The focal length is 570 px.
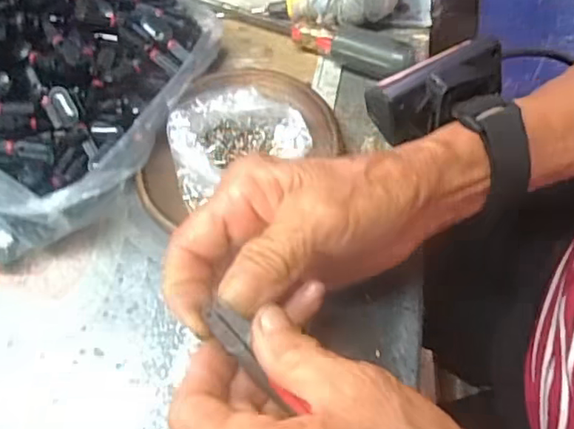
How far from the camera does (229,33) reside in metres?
0.387

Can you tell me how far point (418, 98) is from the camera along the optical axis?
0.898 ft

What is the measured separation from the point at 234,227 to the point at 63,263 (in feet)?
0.478

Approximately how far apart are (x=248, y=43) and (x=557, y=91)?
0.199 meters

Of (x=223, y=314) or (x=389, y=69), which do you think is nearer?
(x=223, y=314)

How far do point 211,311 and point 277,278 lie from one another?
2.8cm

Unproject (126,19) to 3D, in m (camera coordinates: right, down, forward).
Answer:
(-0.097, -0.120, 0.363)

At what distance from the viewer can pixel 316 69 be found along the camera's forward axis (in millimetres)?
365

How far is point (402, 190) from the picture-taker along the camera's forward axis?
9.07 inches

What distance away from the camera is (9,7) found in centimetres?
34.9

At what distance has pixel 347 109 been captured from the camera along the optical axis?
35.0cm

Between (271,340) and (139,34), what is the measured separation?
233 millimetres

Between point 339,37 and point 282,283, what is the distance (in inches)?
7.42

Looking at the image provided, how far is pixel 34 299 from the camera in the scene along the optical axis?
1.057ft

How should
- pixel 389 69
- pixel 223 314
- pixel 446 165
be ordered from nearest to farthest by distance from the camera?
pixel 223 314, pixel 446 165, pixel 389 69

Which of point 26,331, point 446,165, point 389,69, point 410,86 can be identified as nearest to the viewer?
point 446,165

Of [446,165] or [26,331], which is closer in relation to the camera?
[446,165]

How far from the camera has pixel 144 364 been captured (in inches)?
11.63

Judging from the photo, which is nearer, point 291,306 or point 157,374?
point 291,306

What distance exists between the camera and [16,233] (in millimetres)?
308

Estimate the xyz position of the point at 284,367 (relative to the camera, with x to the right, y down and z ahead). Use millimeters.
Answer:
(0, 54, 198)

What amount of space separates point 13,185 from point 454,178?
0.215 metres

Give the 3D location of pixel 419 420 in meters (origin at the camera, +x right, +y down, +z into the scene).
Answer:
(0.041, 0.064, 0.171)
